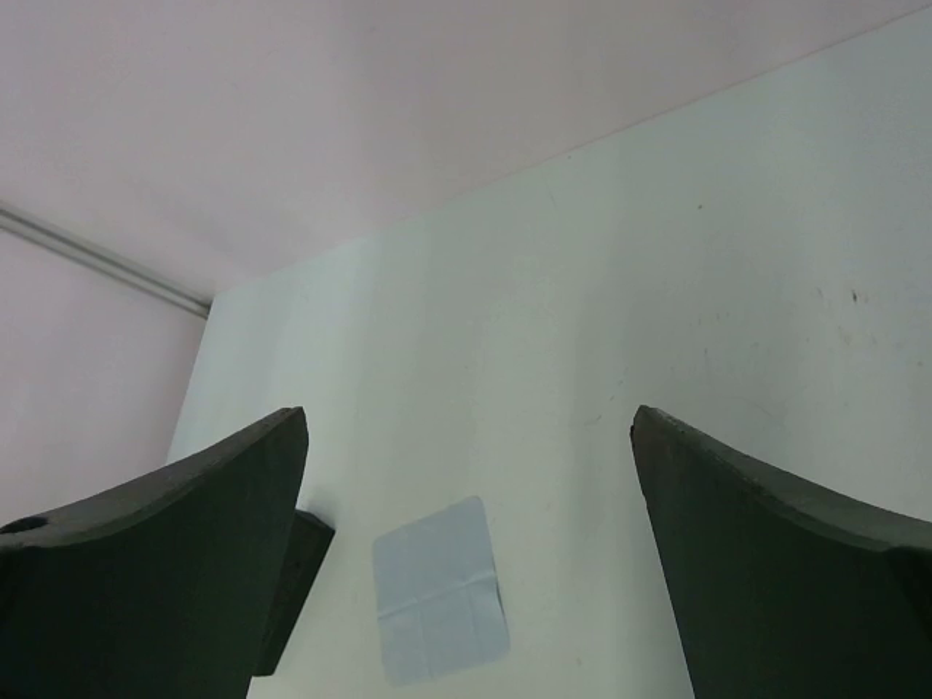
- Is the light blue cloth at [441, 618] on the gripper's right or left side? Reply in plain English.
- The light blue cloth at [441, 618] is positioned to the gripper's left.
- What's the z-distance of the light blue cloth at [441, 618] from the camera? Reply in plain English.
- The camera is separated from the light blue cloth at [441, 618] by 50.1cm.
